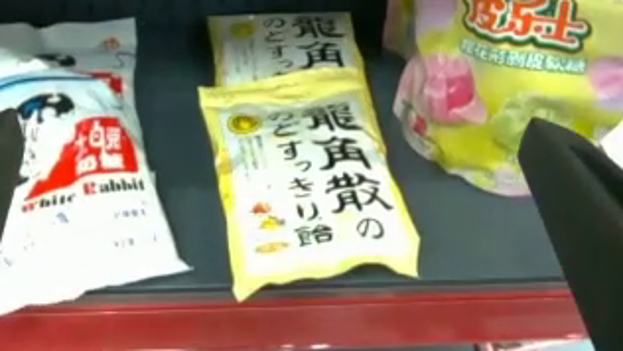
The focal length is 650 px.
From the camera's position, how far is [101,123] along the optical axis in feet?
1.213

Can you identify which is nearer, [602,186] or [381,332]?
[602,186]

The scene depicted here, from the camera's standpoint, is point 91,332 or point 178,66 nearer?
point 91,332

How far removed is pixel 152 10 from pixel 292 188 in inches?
7.94

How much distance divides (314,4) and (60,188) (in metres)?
0.258

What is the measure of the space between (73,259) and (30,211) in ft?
0.128

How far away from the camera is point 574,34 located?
36.4 centimetres

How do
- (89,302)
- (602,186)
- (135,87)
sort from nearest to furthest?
(602,186) → (89,302) → (135,87)

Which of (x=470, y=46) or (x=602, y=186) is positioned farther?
(x=470, y=46)

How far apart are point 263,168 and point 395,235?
0.088 m

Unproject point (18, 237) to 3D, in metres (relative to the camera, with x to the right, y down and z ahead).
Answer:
(-0.159, 0.034, 0.336)

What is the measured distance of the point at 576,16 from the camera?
14.09 inches

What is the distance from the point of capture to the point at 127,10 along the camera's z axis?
49.1cm

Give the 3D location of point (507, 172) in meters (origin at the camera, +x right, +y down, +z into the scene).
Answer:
(0.120, -0.002, 0.426)

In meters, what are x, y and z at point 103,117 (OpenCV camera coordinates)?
(-0.124, -0.034, 0.373)

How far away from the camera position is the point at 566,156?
0.400 feet

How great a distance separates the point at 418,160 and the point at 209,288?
0.172 m

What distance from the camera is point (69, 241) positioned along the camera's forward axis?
33.8cm

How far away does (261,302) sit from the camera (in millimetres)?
362

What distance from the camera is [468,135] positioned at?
42.0 centimetres

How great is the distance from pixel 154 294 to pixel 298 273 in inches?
3.16

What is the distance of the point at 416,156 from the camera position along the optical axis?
1.485 feet

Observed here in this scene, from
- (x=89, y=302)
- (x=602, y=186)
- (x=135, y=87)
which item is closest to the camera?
(x=602, y=186)
